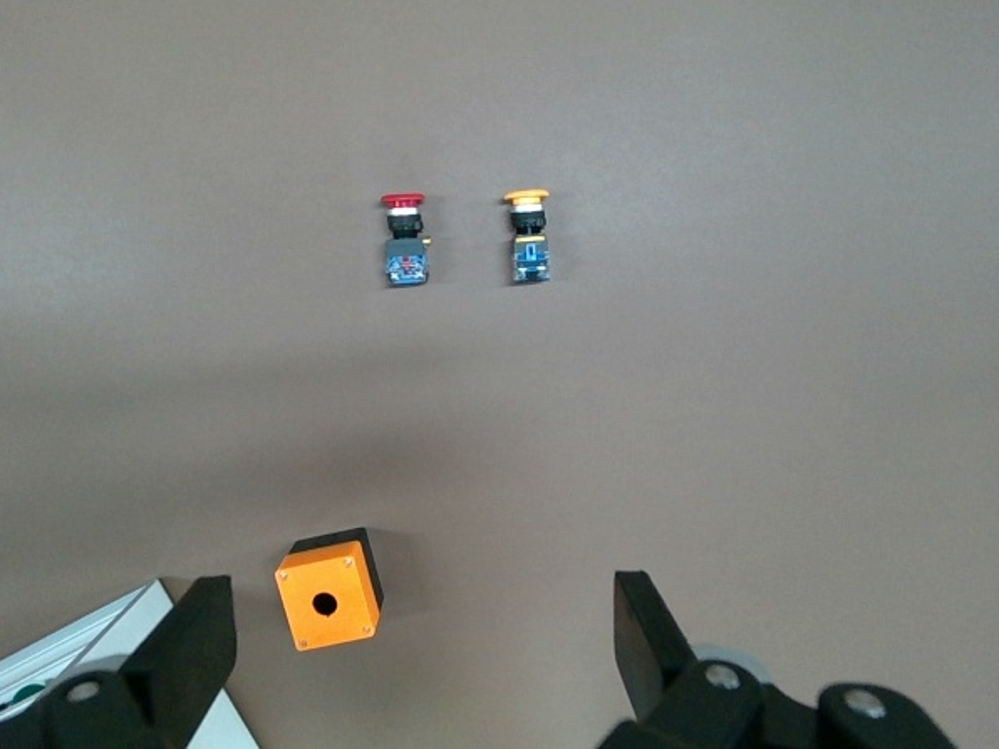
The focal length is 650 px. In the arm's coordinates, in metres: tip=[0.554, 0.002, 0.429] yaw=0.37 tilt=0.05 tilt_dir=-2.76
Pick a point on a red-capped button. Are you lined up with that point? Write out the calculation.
Red-capped button: at (398, 200)
Where the gripper would land: (473, 359)
Error right in the picture: about -0.061 m
Error up in the picture: about 0.141 m
Picture right, in the arm's axes = (cos(yaw), sin(yaw)) = (cos(0.37), sin(0.37)) = (0.932, 0.362)
Picture up, in the arm's axes = (-sin(yaw), cos(yaw)) = (-0.362, 0.932)
Move = error right * picture right + error up * picture up = -0.061 * (0.932, 0.362) + 0.141 * (-0.362, 0.932) = (-0.108, 0.109) m
New position = tip + move = (0.554, 0.002) + (-0.108, 0.109) = (0.446, 0.111) m
Distance to move = sqrt((-0.108)^2 + 0.109^2) = 0.153 m
Lined up (within 0.02 m)? 0.153 >= 0.02, so no
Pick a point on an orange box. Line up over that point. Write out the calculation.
Orange box: at (326, 577)
Where the gripper would land: (473, 359)
Error right in the picture: about -0.129 m
Error up in the picture: about -0.185 m
Picture right, in the arm's axes = (cos(yaw), sin(yaw)) = (cos(0.37), sin(0.37)) = (0.932, 0.362)
Picture up, in the arm's axes = (-sin(yaw), cos(yaw)) = (-0.362, 0.932)
Move = error right * picture right + error up * picture up = -0.129 * (0.932, 0.362) + (-0.185) * (-0.362, 0.932) = (-0.053, -0.219) m
New position = tip + move = (0.554, 0.002) + (-0.053, -0.219) = (0.501, -0.217) m
Distance to move = sqrt((-0.053)^2 + (-0.219)^2) = 0.225 m
Lined up before the move (within 0.02 m)? 0.225 >= 0.02, so no
